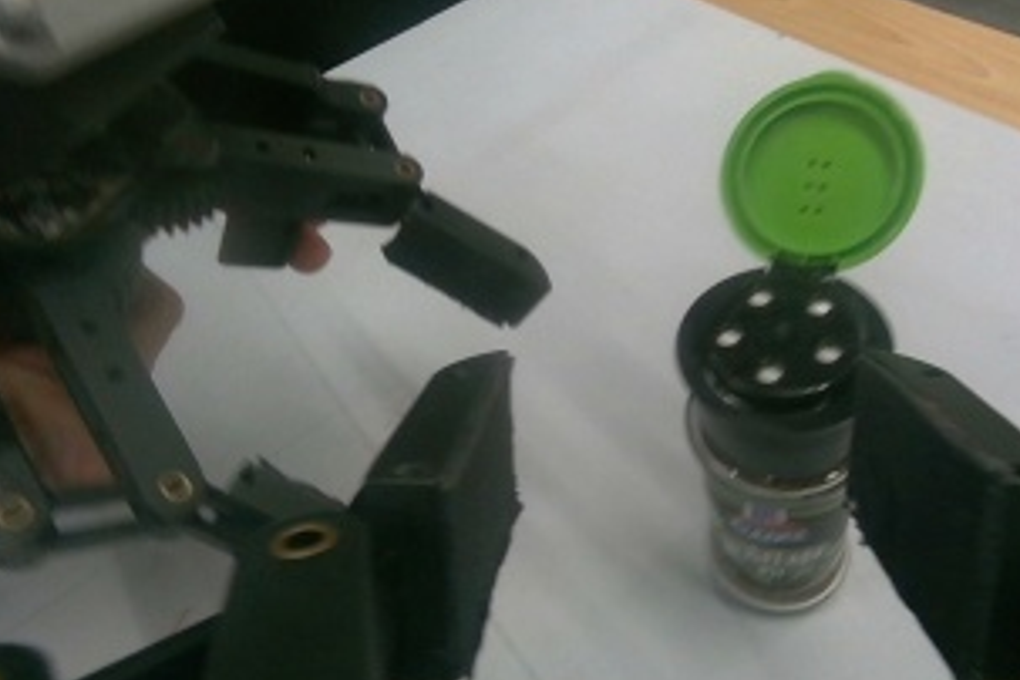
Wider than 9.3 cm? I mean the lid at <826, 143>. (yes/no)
No.
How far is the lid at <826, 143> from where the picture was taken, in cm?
15.3 cm.
